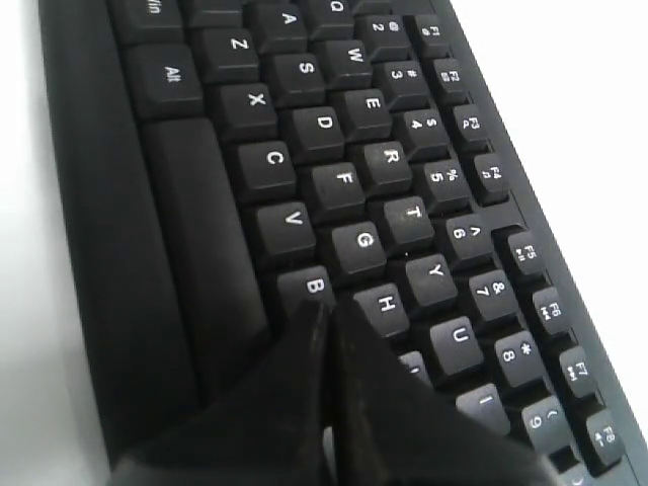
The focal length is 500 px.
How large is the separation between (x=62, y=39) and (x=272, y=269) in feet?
0.28

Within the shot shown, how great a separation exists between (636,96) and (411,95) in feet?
0.55

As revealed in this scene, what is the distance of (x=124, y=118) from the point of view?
13.2cm

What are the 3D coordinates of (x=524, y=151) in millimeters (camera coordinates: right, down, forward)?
(87, -31, 216)

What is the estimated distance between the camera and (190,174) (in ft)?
0.42

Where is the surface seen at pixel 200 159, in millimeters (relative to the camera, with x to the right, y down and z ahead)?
(-32, -17, 132)

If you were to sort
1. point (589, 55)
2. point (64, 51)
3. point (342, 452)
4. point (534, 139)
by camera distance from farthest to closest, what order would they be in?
point (589, 55) → point (534, 139) → point (64, 51) → point (342, 452)

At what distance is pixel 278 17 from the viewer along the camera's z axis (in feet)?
0.52

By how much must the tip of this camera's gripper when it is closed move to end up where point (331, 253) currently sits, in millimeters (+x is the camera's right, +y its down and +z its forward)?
(1, -25, 16)

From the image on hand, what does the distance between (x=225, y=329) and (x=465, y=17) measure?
18.5cm

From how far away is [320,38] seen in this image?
0.16 m

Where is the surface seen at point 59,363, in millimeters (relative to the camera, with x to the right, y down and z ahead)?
(-62, 33, 119)

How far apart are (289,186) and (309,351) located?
0.06m

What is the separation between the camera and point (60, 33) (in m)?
0.14

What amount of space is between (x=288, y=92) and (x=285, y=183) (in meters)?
0.03

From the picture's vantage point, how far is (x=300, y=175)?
14.2 cm

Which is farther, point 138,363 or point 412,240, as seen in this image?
point 412,240

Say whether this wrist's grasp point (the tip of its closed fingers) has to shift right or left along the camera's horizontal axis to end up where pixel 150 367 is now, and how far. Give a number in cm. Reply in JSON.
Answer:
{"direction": "left", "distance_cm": 4.1}

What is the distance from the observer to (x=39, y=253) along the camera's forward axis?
0.412 feet

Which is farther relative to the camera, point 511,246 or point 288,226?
point 511,246

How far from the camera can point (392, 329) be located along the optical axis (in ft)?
0.44

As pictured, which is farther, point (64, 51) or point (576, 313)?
point (576, 313)

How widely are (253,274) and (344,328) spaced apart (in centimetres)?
3.6

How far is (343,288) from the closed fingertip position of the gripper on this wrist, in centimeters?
2.2

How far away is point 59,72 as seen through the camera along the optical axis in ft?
0.44

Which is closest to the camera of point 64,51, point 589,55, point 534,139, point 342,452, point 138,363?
point 342,452

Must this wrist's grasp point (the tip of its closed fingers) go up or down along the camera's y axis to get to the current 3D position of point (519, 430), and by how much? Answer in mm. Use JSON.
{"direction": "down", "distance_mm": 24}
